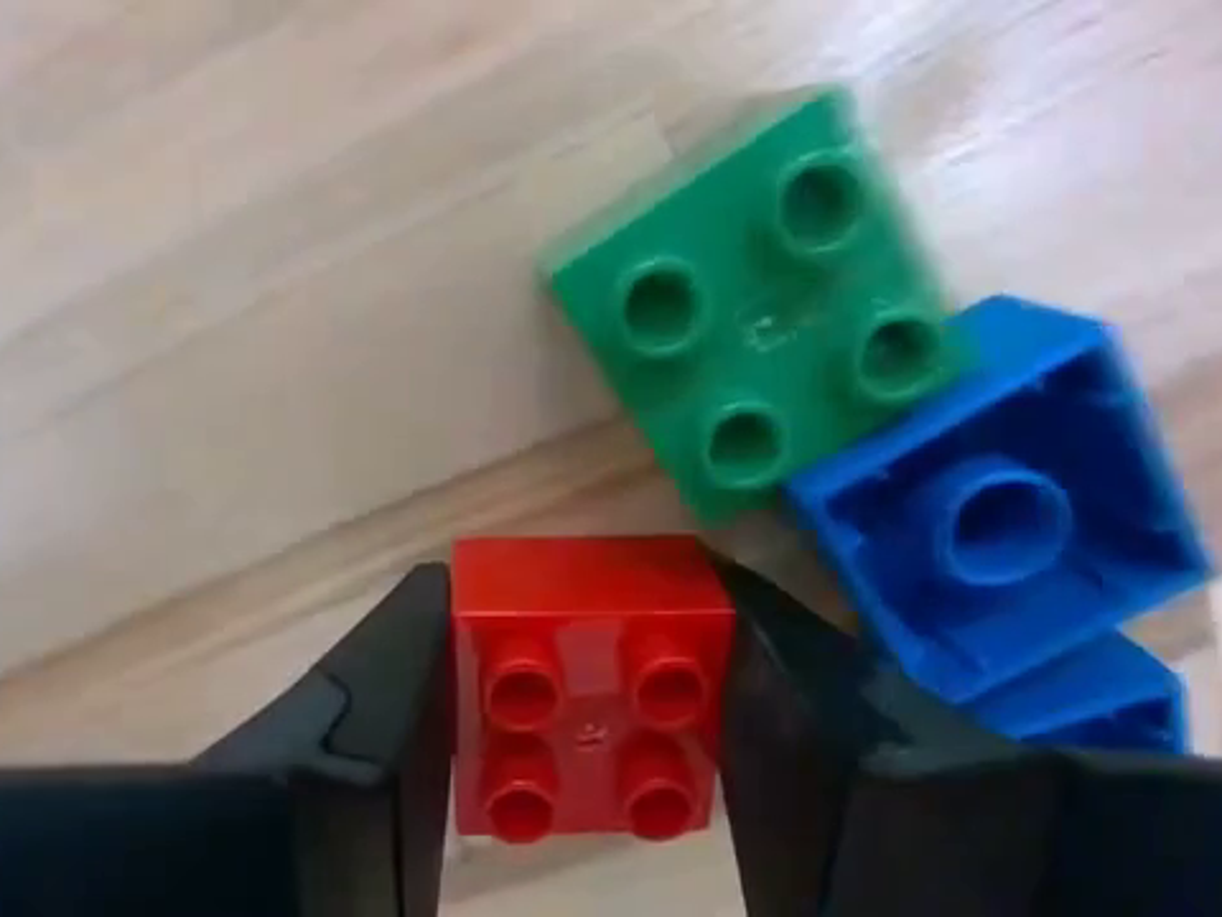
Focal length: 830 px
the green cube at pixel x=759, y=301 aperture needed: 0.032 m.
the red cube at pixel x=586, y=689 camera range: 0.094 m.
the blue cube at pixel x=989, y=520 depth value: 0.087 m.
